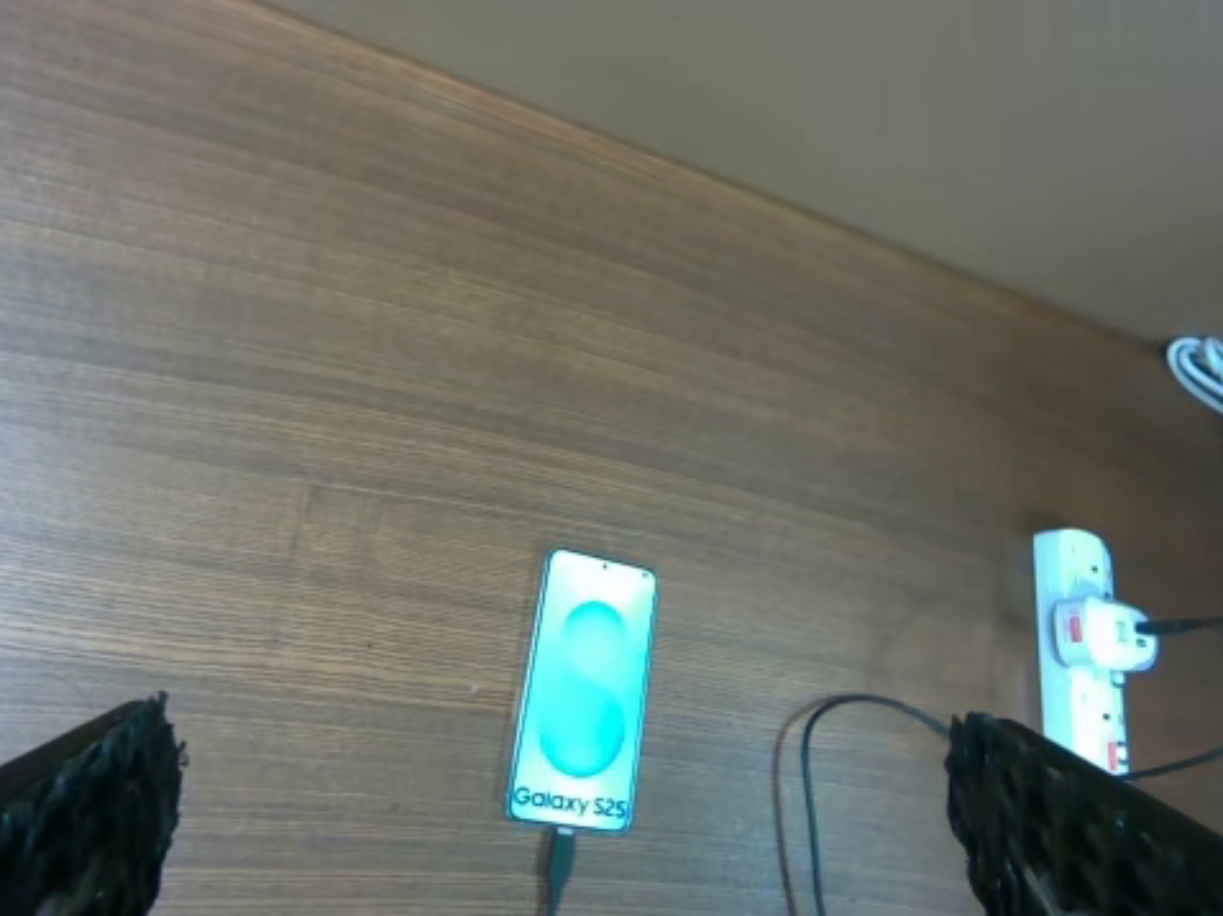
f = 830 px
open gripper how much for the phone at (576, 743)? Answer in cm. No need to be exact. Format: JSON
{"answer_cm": 7}
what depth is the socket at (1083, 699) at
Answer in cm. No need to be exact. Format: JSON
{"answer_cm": 59}
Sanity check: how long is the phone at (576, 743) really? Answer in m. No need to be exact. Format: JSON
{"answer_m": 0.14}
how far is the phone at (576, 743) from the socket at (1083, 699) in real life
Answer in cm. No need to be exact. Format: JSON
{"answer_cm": 39}
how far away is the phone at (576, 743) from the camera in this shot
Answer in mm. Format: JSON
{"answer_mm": 450}
